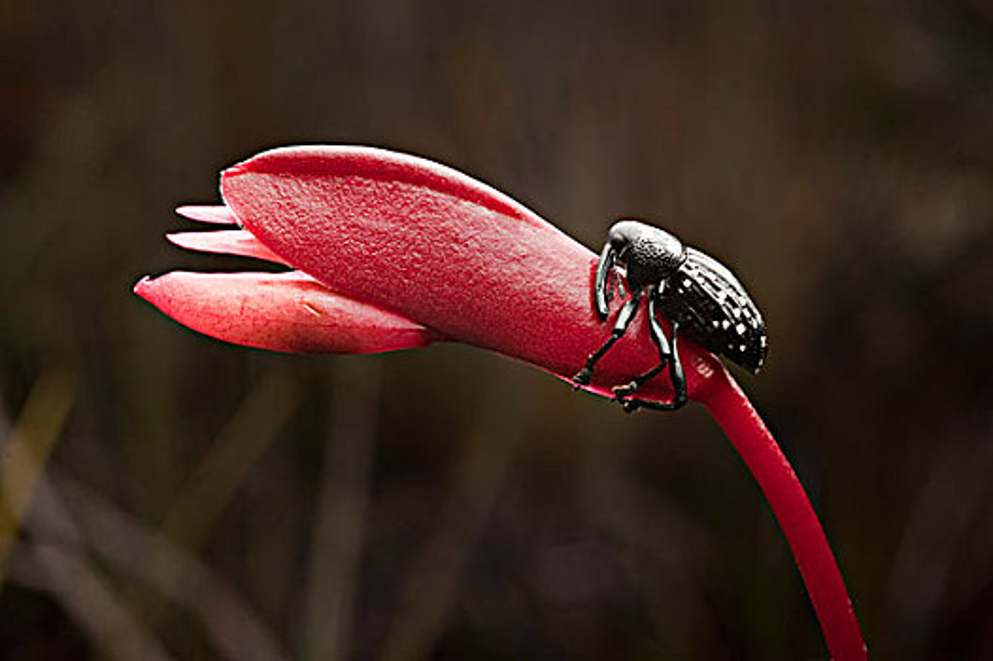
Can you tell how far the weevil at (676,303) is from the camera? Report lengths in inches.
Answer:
5.2 in
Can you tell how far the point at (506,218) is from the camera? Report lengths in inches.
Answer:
5.1 in
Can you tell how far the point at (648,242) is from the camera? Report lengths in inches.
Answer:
5.2 in
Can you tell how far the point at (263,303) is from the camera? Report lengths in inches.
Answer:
5.2 in
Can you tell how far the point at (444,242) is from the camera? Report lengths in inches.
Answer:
5.1 in
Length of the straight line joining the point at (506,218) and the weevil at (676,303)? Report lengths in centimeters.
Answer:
1.5 cm
